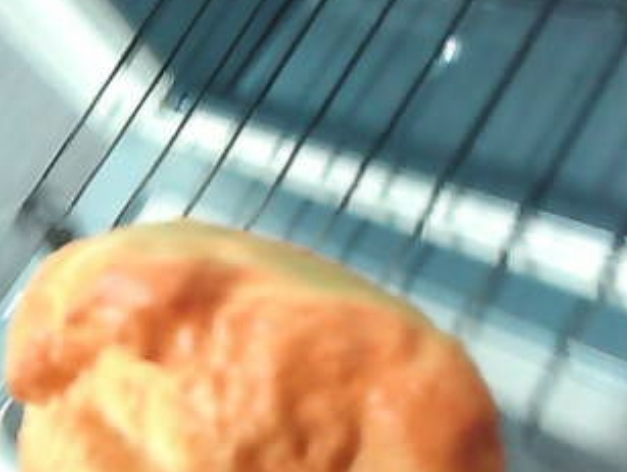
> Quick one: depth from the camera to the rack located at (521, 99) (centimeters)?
30.8 cm
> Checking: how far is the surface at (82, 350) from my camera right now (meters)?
0.085 m
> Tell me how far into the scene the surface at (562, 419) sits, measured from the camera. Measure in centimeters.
27.1 cm
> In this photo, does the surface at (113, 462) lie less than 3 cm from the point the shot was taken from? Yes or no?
no
